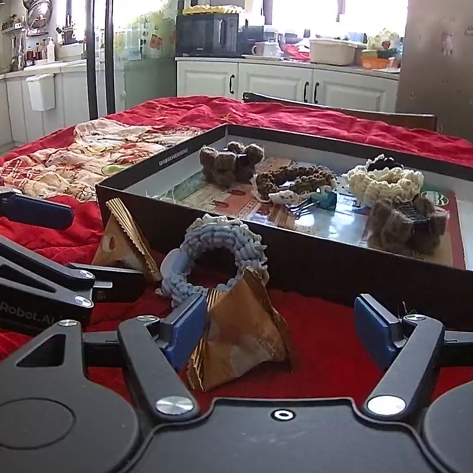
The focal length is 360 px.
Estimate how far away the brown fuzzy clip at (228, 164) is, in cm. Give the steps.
True span ≈ 5.8 cm
Endpoints: (203, 169), (262, 159)
Span in the image = √((262 - 203)² + (169 - 159)²) = 60 px
Depth = focal length · true span / span in the image = 360 · 5.8 / 60 = 34.8 cm
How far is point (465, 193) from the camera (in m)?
0.35
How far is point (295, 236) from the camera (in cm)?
20.3
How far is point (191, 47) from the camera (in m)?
2.04
